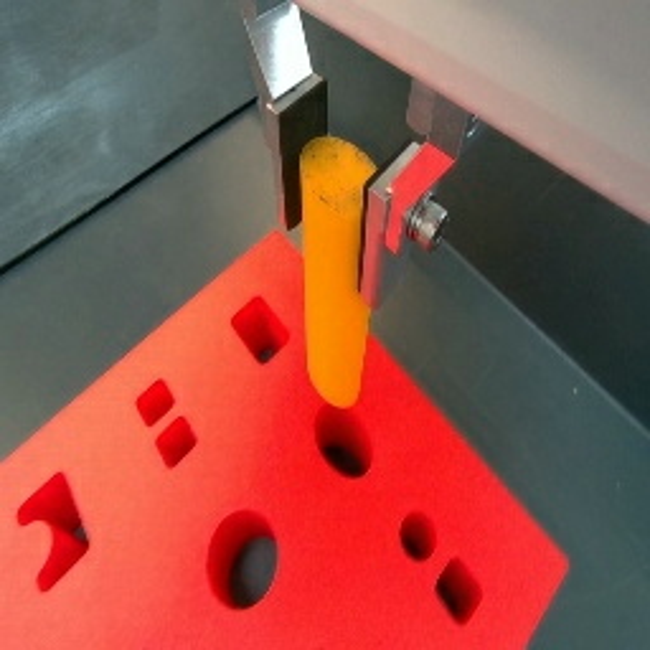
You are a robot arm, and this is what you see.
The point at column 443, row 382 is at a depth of 28.6 centimeters.
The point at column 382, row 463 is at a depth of 21.4 centimeters.
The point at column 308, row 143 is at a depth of 14.0 centimeters.
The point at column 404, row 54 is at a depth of 7.7 centimeters.
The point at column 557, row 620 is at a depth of 22.1 centimeters.
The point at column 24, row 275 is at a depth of 34.3 centimeters.
